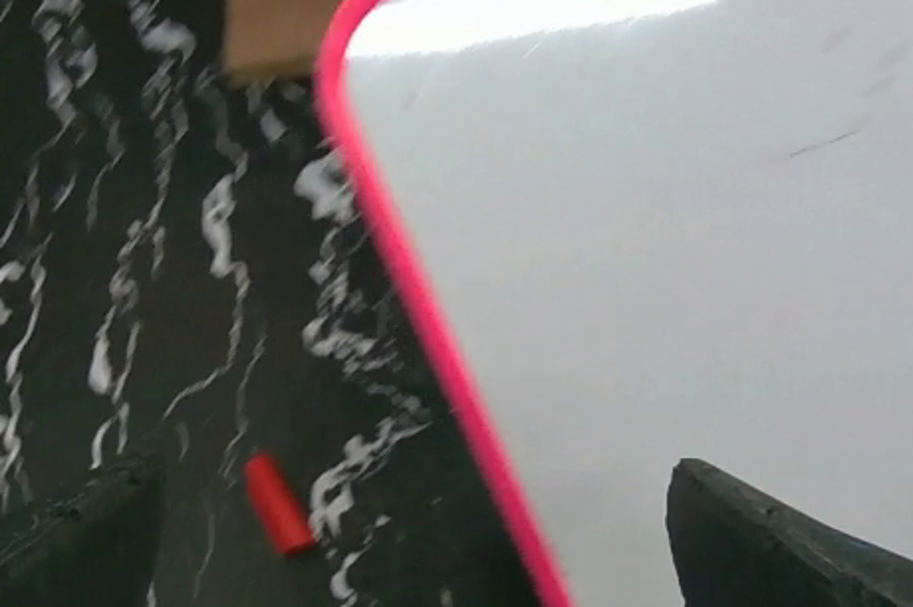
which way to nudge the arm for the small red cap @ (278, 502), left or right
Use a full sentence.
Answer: From the hand's current position, the small red cap @ (278, 502) is to the left.
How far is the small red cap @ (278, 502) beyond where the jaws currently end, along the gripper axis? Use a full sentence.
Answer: Along the gripper's pointing direction, the small red cap @ (278, 502) lies ahead of the fingertips by 9.2 centimetres.
